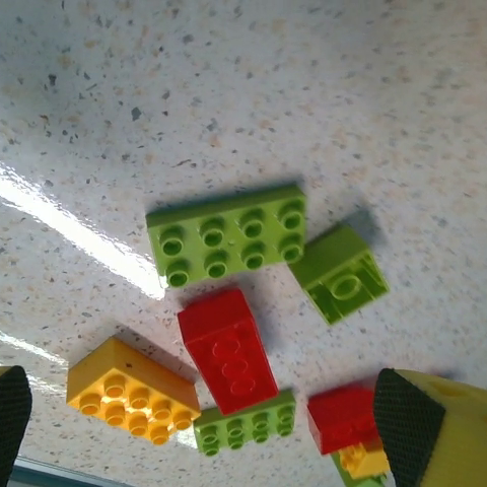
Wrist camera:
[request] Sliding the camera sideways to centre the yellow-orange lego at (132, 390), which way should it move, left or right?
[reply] Left
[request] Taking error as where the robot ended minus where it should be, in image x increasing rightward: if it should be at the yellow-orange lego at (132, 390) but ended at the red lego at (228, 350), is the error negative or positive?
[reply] Positive
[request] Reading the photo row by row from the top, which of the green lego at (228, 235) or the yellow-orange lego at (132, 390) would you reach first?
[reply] The green lego
